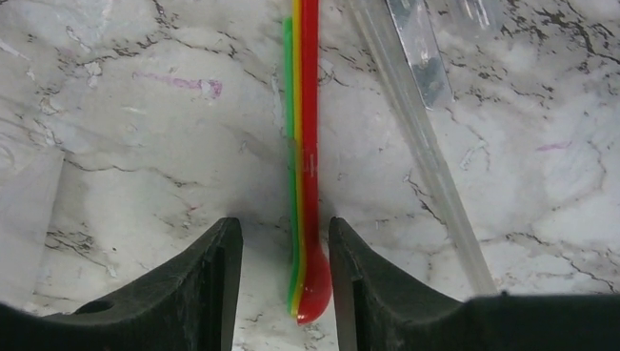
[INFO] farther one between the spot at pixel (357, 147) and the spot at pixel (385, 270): The spot at pixel (357, 147)
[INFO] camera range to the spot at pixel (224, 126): 131 millimetres
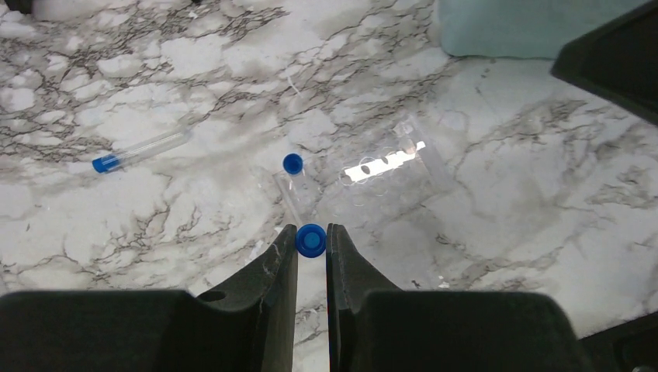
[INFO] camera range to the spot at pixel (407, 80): 324 millimetres
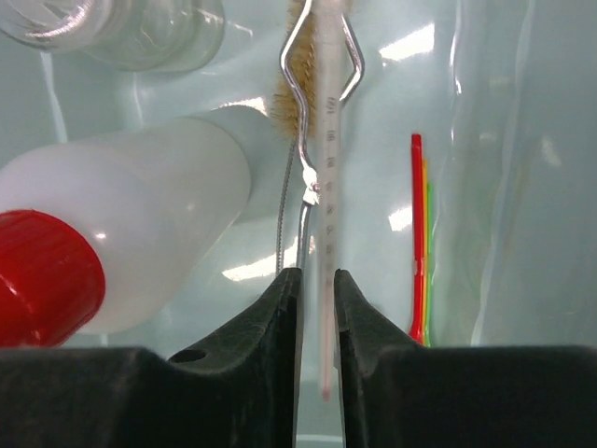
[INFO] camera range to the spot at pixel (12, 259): 87 millimetres
